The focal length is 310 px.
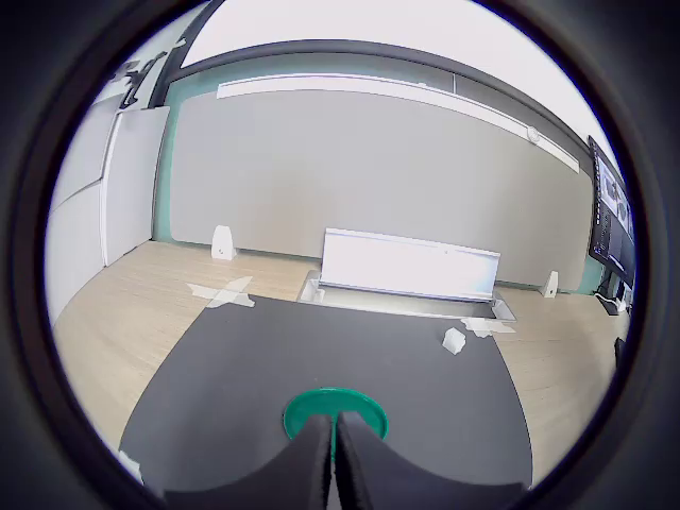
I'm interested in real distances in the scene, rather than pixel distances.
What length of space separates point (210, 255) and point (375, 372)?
0.39 m

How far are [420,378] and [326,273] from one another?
0.27m

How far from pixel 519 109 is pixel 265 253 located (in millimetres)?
611

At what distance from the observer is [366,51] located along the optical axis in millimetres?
389

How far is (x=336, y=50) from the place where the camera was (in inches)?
15.48

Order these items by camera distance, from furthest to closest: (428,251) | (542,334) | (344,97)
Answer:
1. (428,251)
2. (344,97)
3. (542,334)

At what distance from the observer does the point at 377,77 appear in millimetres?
429

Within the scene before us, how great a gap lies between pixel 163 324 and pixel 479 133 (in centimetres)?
56.4

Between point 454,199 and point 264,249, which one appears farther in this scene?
point 264,249

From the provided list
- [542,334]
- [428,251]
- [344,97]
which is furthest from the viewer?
[428,251]

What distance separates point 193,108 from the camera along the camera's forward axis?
17.00 inches

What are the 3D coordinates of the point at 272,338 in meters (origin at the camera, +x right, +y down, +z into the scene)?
(-0.079, 0.085, 0.325)

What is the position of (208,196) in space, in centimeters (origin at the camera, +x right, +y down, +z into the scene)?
(-25.2, -12.7, 50.0)

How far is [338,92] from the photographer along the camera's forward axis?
1.354ft

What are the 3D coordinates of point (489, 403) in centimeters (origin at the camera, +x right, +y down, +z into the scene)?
(15.2, 14.6, 23.5)

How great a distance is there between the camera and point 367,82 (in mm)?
399

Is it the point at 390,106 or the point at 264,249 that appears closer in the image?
the point at 390,106

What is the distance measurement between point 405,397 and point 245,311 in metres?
0.23

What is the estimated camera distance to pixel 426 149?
43.5 centimetres

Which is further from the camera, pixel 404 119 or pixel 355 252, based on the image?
pixel 355 252

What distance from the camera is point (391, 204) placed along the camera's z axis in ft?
1.56

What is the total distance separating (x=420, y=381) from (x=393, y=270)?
0.787ft

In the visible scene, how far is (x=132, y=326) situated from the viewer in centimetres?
27.8
